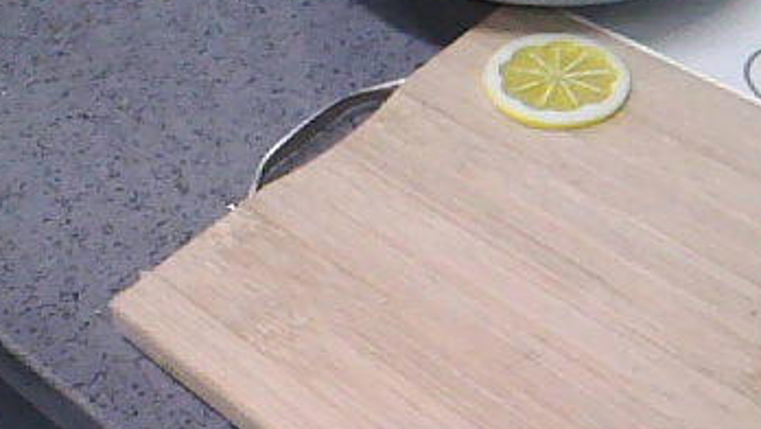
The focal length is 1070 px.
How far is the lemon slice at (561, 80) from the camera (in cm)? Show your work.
Physical span: about 5.8 cm
Edge pixels: (484, 80), (628, 80)
Span in the image = 628 - 484 = 144 px
Distance from the camera = focal length * physical span / span in the image = 1070 * 5.8 / 144 = 43.1 cm
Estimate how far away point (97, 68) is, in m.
0.481
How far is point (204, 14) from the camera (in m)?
0.505
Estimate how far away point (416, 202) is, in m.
0.401
